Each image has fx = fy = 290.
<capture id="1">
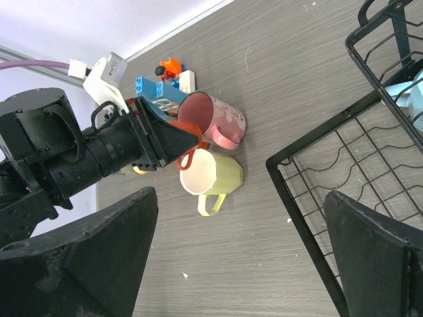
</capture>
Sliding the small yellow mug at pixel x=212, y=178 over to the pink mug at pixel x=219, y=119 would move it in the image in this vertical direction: up.
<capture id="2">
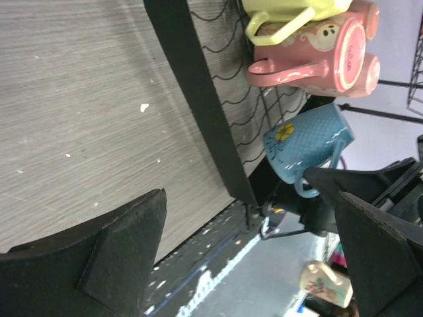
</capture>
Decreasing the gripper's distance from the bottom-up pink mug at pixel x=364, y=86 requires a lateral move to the right.
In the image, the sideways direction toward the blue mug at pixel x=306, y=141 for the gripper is right.
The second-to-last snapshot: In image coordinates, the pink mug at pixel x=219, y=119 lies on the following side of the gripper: left.
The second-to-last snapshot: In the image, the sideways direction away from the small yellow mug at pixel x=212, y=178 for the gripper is right.
